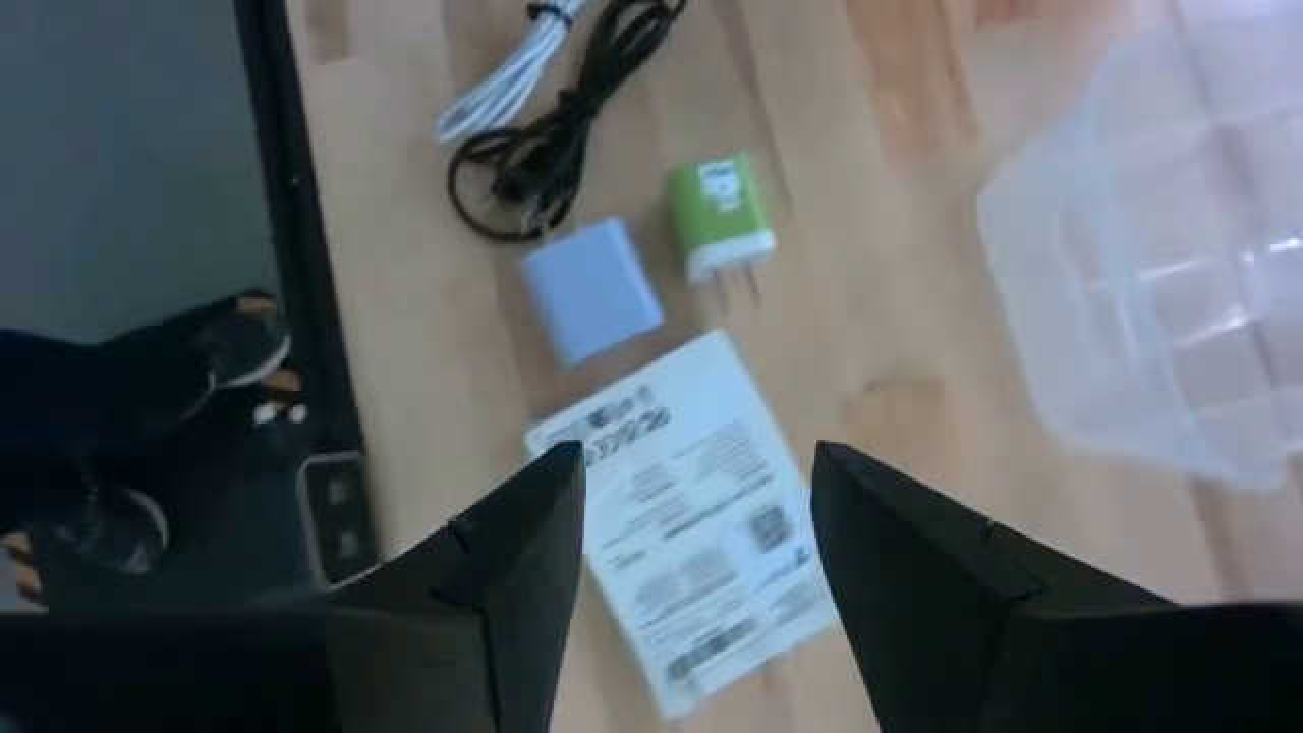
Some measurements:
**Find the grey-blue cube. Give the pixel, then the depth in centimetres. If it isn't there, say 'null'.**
[591, 286], 23.1 cm

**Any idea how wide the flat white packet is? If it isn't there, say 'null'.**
8.0 cm

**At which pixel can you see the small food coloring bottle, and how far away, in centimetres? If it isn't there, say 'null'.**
null

